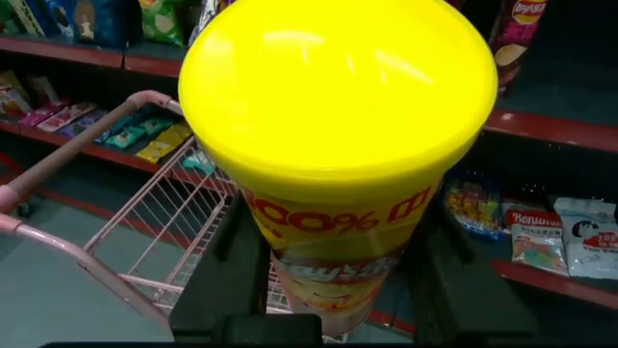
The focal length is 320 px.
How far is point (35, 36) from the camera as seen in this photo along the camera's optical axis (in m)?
1.012

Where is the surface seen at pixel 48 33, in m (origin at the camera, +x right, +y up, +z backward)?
(-0.858, 0.483, -1.009)

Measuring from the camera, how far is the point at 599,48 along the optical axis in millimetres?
709

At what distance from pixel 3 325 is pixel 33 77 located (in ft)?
3.468

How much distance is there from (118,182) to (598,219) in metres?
1.983

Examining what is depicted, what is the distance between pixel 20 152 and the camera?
6.130ft

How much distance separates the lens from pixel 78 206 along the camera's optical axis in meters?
1.624

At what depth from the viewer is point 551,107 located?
1.894 ft

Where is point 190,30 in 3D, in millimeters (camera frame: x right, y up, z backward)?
(-350, 436, -899)

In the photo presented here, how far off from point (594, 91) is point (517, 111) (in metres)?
0.202

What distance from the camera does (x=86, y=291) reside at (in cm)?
134.0

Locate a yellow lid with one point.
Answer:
[339, 92]

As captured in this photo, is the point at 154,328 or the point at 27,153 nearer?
the point at 154,328

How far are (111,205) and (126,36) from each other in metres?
0.979

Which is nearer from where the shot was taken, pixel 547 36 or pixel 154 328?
pixel 547 36

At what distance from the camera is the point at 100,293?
1.327 m

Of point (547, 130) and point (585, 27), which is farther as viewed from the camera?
point (585, 27)

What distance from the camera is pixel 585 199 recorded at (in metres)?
0.873
